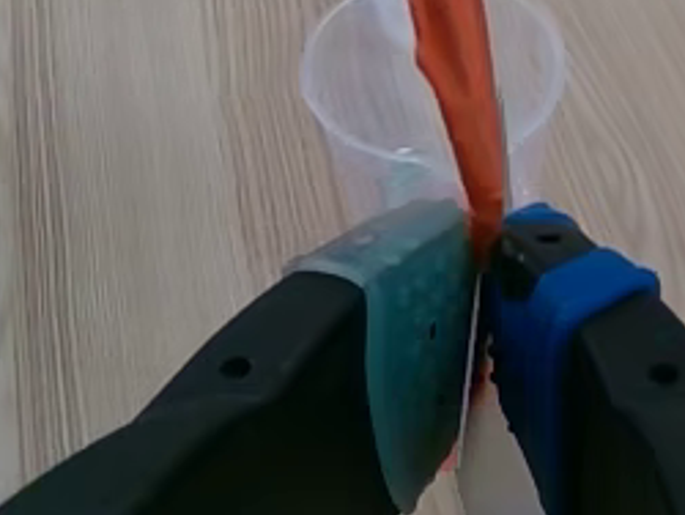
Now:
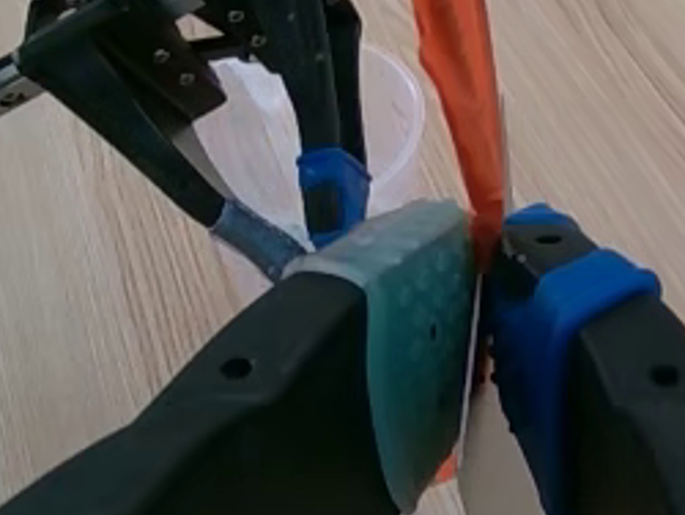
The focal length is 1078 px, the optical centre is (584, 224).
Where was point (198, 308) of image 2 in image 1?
[310, 233]
